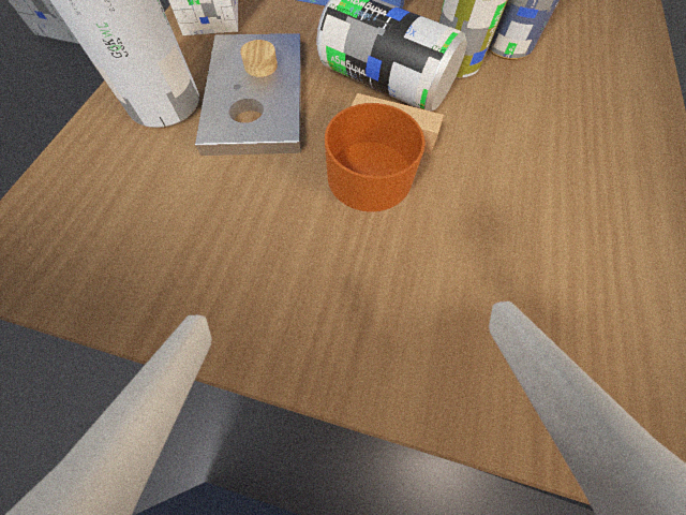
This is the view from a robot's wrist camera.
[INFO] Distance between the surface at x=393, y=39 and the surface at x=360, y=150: 9 cm
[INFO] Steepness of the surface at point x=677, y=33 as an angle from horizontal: 90°
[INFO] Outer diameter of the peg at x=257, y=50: 3 cm
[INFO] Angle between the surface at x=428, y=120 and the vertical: 90°
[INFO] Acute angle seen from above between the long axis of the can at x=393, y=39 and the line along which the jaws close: 36°
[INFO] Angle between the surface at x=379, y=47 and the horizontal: 55°
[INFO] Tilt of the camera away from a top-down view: 26°
